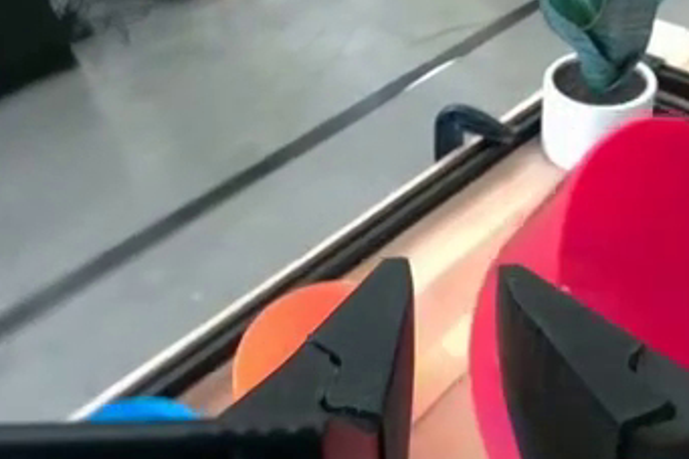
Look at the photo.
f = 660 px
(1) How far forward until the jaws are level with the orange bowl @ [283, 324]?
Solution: around 11.4 in
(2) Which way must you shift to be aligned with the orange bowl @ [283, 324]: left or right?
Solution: left
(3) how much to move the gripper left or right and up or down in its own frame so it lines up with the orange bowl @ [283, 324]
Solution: left 3.6 in, down 7.6 in
